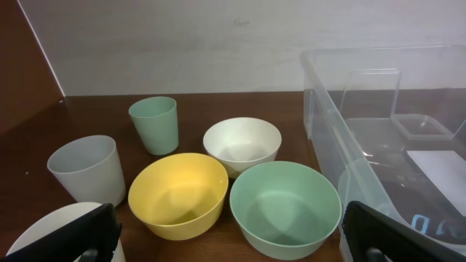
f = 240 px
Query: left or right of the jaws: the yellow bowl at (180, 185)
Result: Going by the photo, left.
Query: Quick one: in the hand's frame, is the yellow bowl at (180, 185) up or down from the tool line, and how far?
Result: You'd move 13.2 cm down.
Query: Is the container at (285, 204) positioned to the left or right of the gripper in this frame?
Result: My answer: right.
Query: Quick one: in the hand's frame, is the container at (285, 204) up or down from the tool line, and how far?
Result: It's 14.7 cm down.
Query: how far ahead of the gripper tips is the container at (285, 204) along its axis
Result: Still 16.2 cm.
